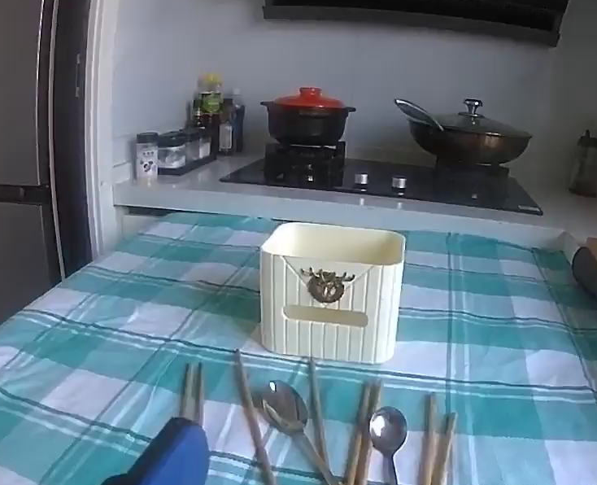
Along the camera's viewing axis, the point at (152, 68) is 123.3cm out.
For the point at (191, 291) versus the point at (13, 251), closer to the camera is the point at (191, 291).
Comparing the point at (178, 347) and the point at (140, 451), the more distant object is the point at (178, 347).
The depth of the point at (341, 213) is 103.0cm.
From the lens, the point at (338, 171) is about 130.9cm away.
